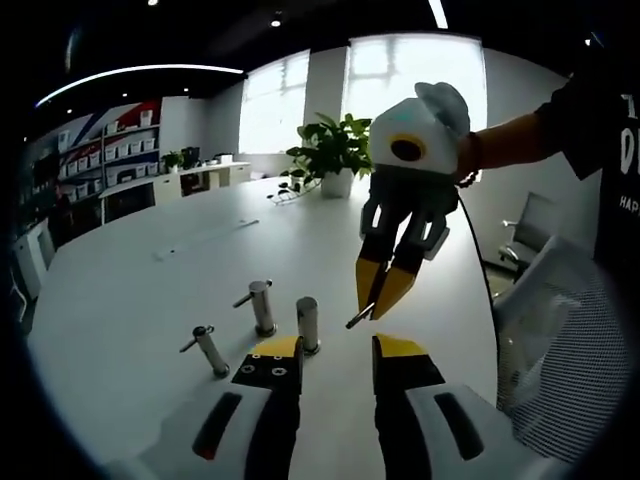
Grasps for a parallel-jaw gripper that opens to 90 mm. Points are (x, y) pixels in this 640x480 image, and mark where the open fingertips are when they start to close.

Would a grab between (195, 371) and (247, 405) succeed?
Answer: No

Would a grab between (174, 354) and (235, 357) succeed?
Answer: Yes

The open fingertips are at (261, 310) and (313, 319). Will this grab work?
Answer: No

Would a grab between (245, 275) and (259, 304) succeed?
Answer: No

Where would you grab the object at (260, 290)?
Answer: [[235, 311], [281, 298]]

